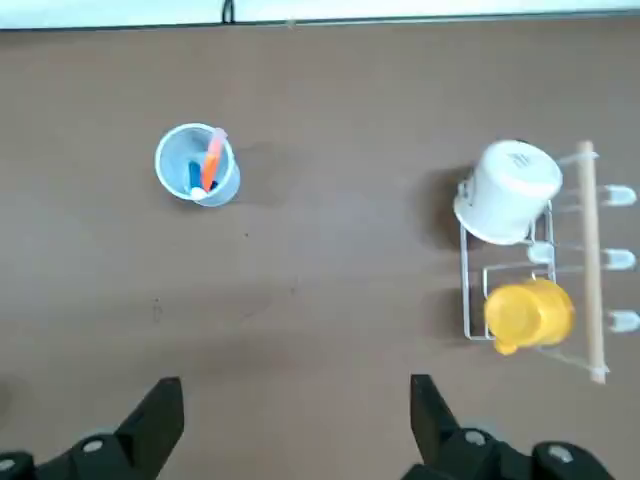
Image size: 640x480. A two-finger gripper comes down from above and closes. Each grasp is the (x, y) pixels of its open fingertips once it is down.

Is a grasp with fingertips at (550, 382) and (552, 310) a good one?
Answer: No

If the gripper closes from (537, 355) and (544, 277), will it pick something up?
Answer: Yes

